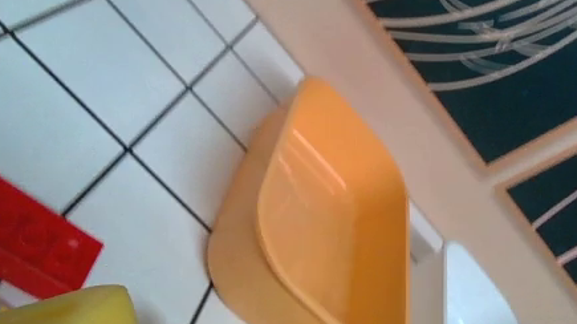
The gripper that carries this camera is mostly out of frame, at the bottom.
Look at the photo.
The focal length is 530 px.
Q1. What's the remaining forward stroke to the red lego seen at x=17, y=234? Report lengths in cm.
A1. Around 12.0cm to go.

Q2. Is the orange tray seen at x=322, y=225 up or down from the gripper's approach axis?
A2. Go down.

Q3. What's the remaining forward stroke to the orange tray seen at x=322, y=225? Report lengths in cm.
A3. Around 32.6cm to go.

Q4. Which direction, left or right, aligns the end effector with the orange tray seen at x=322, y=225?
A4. I'd say left.

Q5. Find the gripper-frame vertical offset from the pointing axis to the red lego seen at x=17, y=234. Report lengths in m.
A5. Shift 0.080m down.

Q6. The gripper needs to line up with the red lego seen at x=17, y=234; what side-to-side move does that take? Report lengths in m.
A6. Something like 0.159m left.

